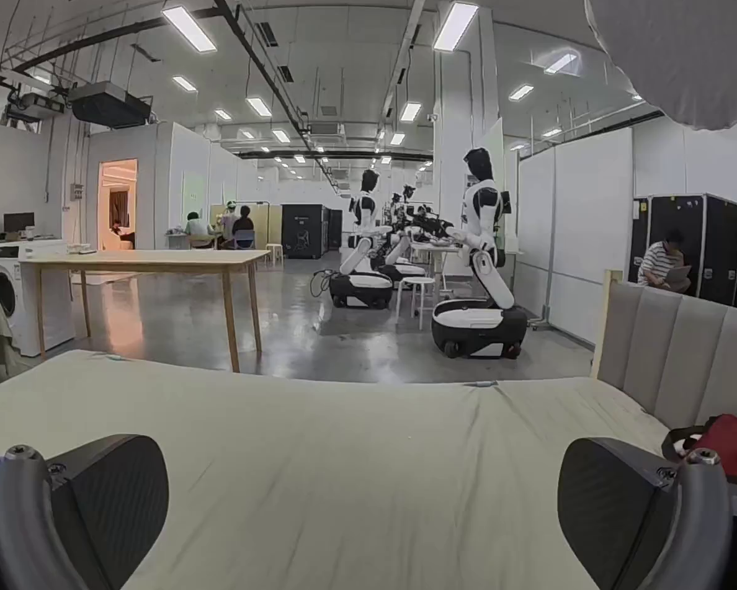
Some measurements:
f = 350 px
Prompt: Which is further into the scene, the spot at (302, 189) or the spot at (600, 170)?
Response: The spot at (302, 189) is further away.

Prompt: What's the z-distance of the spot at (216, 176) from the camera (metres)?
Response: Close to 7.71 m.

Prompt: Am I right that the spot at (327, 347) is closer to the camera than the spot at (128, 95), or not? (yes/no)
Response: yes

Prompt: Is the distance from the camera to the spot at (88, 322) smaller than the distance from the camera to the spot at (79, 129)? (yes/no)
Response: yes

Prompt: dist the spot at (327, 347) to the spot at (88, 322) (metres)?
Response: Somewhere around 2.14 m.

